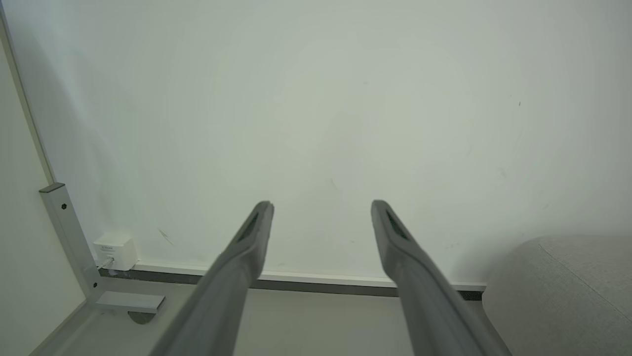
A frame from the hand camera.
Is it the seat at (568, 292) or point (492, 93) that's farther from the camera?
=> point (492, 93)
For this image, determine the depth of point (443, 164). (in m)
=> 0.58
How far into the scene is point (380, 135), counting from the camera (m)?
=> 0.56
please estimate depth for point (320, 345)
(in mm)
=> 602
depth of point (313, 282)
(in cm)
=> 72
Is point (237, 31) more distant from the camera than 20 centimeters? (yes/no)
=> yes
